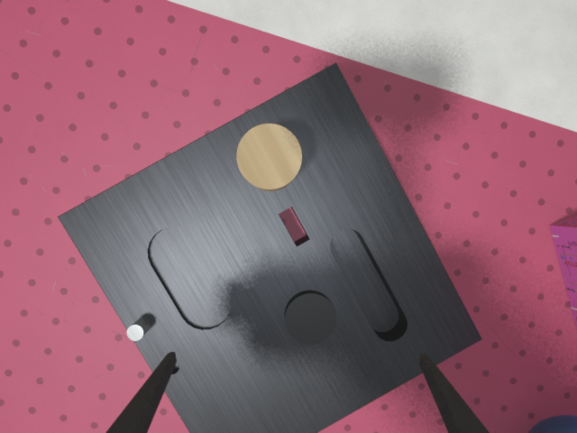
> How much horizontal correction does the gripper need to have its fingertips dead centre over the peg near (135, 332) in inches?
3.3
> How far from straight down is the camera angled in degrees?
4
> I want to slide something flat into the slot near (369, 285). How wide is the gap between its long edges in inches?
0.8
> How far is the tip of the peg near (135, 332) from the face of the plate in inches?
0.5
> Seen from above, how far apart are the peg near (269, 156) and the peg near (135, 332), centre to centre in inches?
4.6
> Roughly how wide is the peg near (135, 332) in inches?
0.3
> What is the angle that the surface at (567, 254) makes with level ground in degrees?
90
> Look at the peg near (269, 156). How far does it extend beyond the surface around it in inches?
1.7
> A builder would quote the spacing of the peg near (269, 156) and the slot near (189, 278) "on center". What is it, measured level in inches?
3.1
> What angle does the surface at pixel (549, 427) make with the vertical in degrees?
19
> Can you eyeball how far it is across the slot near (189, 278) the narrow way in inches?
1.2
